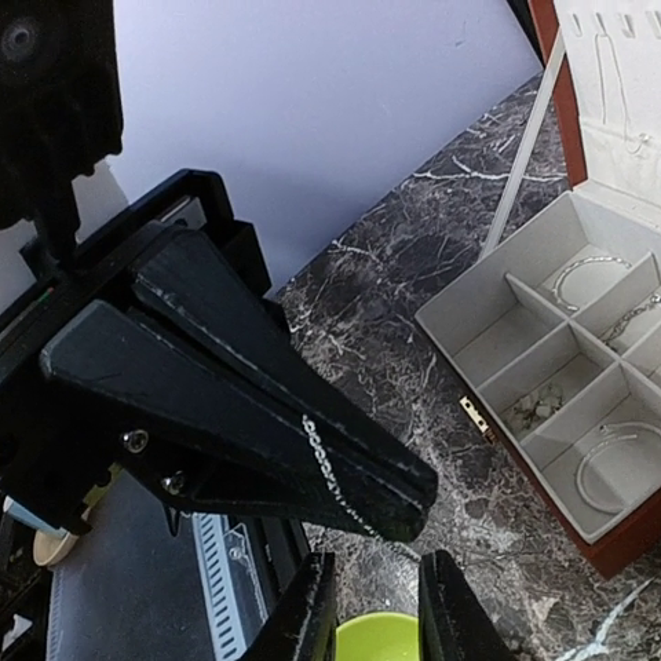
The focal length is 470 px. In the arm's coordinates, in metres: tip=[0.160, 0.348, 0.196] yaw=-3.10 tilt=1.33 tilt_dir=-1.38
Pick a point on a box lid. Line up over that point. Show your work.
Box lid: at (646, 62)
Going straight down, the gripper lands at: (568, 650)
Error right in the image ≈ 0.180 m
Error up in the image ≈ 0.242 m
Image right, in the arm's axes = (cos(yaw), sin(yaw)) = (cos(-3.10), sin(-3.10)) = (-0.999, -0.042)
Image up, in the arm's axes = (-sin(yaw), cos(yaw)) = (0.042, -0.999)
Move = error right × image right + error up × image up = 0.180 × (-0.999, -0.042) + 0.242 × (0.042, -0.999) = (-0.170, -0.249) m
Goal = tip + move = (0.160, 0.348) + (-0.170, -0.249) = (-0.010, 0.099) m
Distance to move = √((-0.170)² + (-0.249)²) = 0.301 m
Already lined up (within 0.02 m)? 0.301 ≥ 0.02, so no
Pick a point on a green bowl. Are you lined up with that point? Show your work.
Green bowl: at (378, 636)
Going straight down, the gripper lands at: (568, 650)
Error right in the image ≈ -0.101 m
Error up in the image ≈ 0.023 m
Image right, in the arm's axes = (cos(yaw), sin(yaw)) = (cos(-3.10), sin(-3.10)) = (-0.999, -0.042)
Image up, in the arm's axes = (-sin(yaw), cos(yaw)) = (0.042, -0.999)
Move = error right × image right + error up × image up = -0.101 × (-0.999, -0.042) + 0.023 × (0.042, -0.999) = (0.102, -0.019) m
Goal = tip + move = (0.160, 0.348) + (0.102, -0.019) = (0.262, 0.329) m
Distance to move = √(0.102² + (-0.019)²) = 0.104 m
Lined up (within 0.02 m)? 0.104 ≥ 0.02, so no
